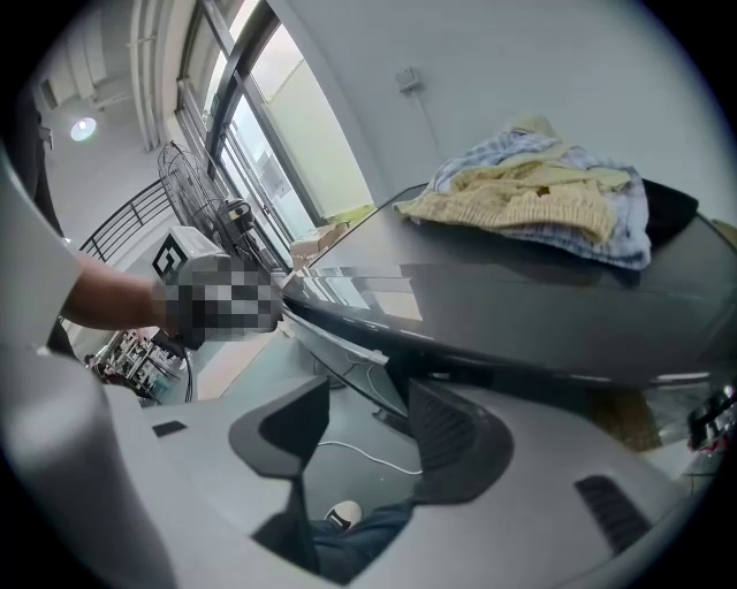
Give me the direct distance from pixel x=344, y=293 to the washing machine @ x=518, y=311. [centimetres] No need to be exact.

11

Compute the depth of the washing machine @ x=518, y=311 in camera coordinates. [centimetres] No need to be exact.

7

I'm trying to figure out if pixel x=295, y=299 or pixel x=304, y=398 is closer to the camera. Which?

pixel x=304, y=398

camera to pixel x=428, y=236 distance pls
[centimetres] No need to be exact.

17

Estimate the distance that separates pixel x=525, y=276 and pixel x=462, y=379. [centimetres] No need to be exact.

7

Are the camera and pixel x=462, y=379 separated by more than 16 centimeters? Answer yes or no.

no

